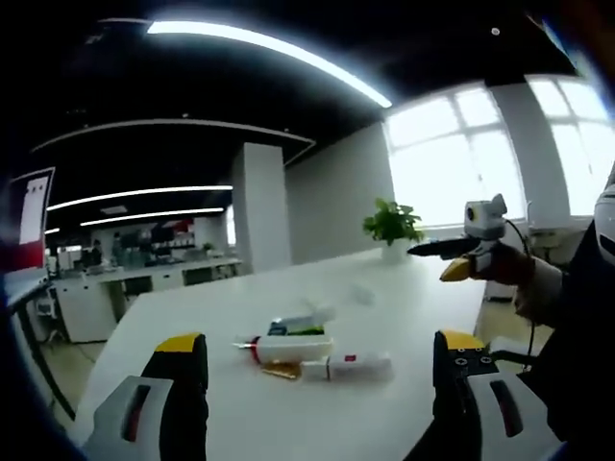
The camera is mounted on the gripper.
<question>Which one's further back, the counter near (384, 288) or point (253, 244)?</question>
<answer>Probably point (253, 244).</answer>
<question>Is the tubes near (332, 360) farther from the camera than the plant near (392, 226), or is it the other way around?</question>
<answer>The plant is the farther one.</answer>
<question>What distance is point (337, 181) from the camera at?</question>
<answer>It's 3282 millimetres away.</answer>
